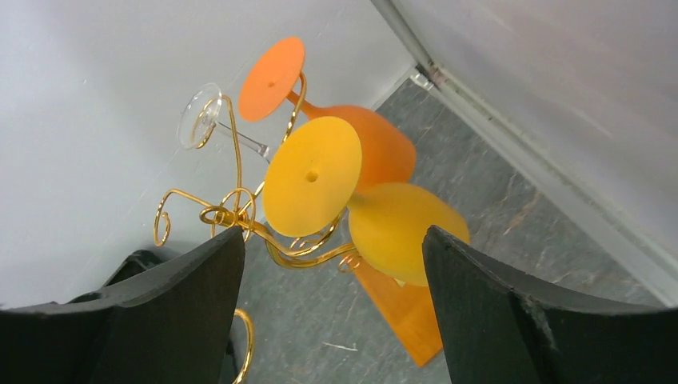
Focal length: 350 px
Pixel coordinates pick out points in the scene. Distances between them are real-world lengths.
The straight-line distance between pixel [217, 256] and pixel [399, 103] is 0.56 m.
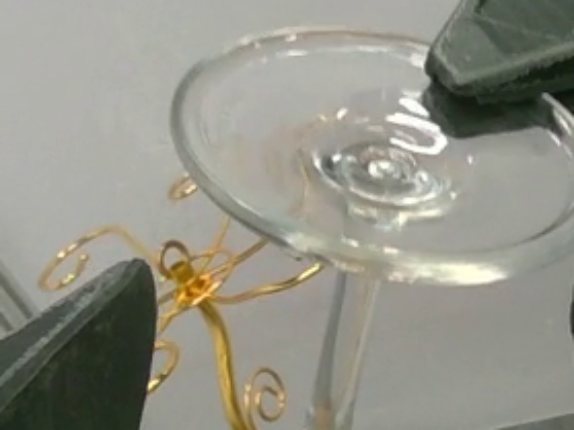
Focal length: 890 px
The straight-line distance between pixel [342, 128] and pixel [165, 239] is 0.65 m.
